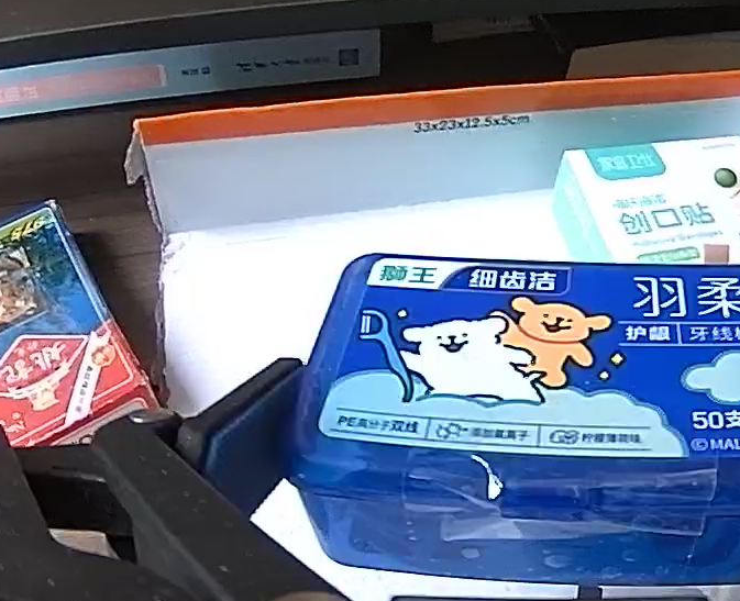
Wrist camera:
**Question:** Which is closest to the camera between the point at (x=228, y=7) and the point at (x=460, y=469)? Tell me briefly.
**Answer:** That would be the point at (x=460, y=469).

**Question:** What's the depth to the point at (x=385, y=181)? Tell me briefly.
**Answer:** The point at (x=385, y=181) sits about 27.7cm away.

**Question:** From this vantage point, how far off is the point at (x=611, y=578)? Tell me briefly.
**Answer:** Depth: 12.5cm.

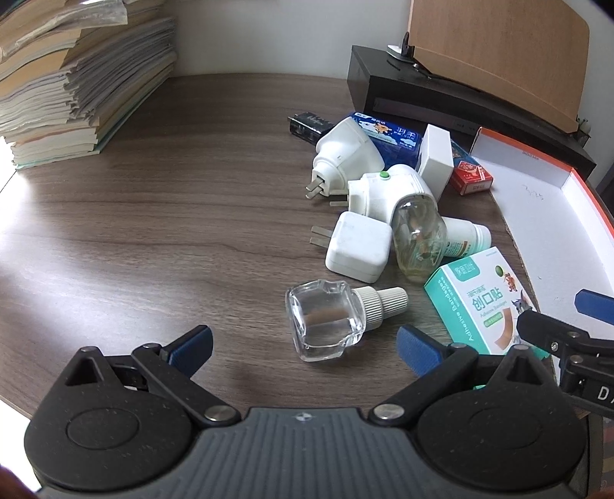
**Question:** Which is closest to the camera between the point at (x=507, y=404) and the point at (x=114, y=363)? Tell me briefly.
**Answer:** That would be the point at (x=507, y=404).

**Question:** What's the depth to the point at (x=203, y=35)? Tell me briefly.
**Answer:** The point at (x=203, y=35) sits about 38.3cm away.

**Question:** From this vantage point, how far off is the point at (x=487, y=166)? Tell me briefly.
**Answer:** Depth: 32.3cm.

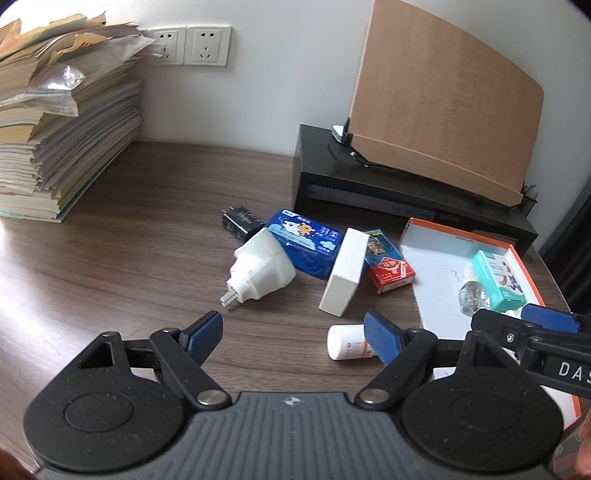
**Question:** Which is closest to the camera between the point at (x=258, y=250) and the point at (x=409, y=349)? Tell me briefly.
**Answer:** That would be the point at (x=409, y=349).

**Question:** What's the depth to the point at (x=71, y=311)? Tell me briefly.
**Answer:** The point at (x=71, y=311) sits about 21.4cm away.

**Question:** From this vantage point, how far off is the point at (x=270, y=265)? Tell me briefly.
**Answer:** Depth: 25.5cm.

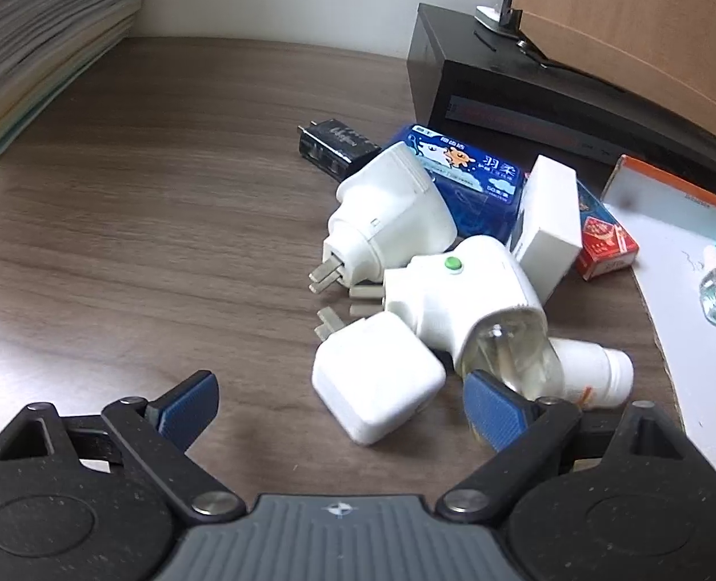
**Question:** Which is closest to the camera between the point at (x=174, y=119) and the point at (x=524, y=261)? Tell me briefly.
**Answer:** That would be the point at (x=524, y=261).

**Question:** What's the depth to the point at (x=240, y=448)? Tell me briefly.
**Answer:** The point at (x=240, y=448) sits about 15.6cm away.

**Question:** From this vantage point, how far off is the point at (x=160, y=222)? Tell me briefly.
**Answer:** Depth: 22.3cm.

